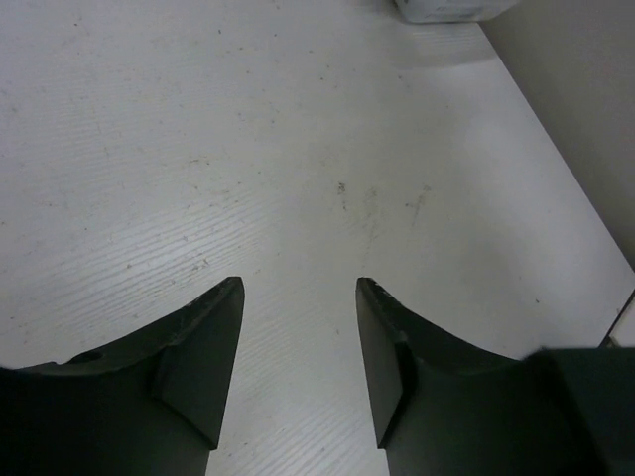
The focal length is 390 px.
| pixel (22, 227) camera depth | 203 millimeters. |
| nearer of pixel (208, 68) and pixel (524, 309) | Pixel (208, 68). |
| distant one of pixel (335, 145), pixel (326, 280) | Pixel (335, 145). |
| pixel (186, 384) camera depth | 90 millimeters. |
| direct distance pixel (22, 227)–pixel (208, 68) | 172 millimeters. |
